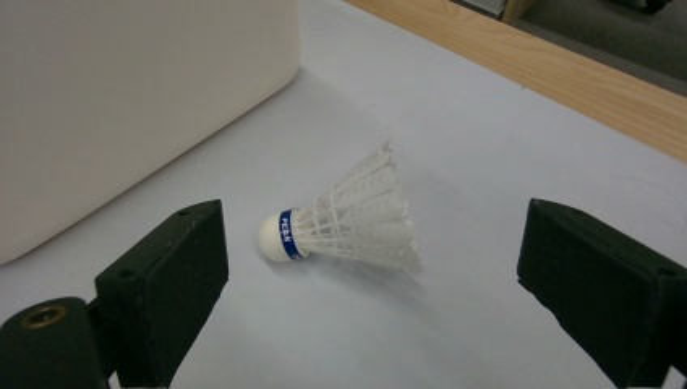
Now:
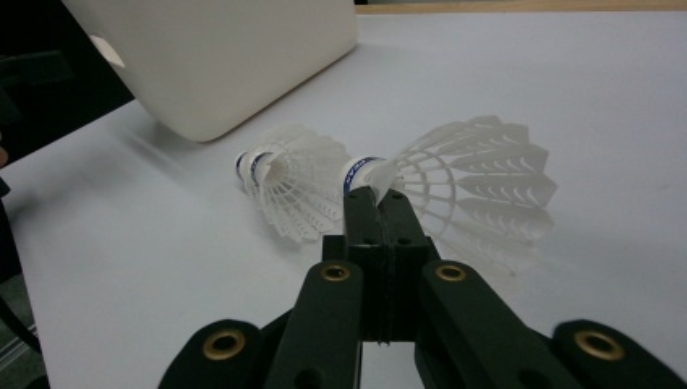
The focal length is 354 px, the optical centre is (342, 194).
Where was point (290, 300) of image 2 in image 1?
out of view
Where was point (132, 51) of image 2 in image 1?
out of view
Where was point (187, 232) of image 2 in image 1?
out of view
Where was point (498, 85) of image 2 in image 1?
[498, 294]
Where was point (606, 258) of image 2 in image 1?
out of view
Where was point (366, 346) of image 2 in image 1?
out of view
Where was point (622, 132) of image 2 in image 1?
out of view
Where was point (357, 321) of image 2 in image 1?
on the gripper
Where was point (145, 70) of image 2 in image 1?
out of view
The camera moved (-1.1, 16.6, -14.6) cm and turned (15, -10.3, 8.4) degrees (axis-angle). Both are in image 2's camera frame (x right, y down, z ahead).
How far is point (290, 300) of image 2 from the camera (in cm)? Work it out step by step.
Match in image 1: out of view, so can't triangulate
Estimated depth ≈ 18.8 cm
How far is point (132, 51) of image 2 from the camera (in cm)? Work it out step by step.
Match in image 1: out of view, so can't triangulate
Estimated depth ≈ 27.7 cm
